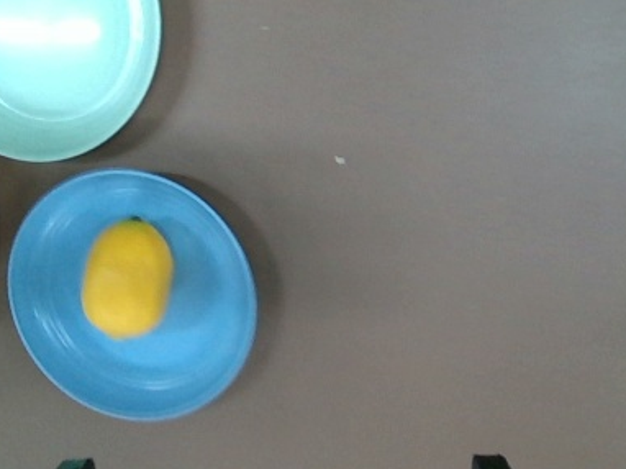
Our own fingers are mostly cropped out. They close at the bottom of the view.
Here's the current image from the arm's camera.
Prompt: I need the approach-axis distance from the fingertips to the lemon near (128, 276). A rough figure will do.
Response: 28 cm.

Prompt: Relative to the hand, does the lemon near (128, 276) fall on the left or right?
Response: Left.

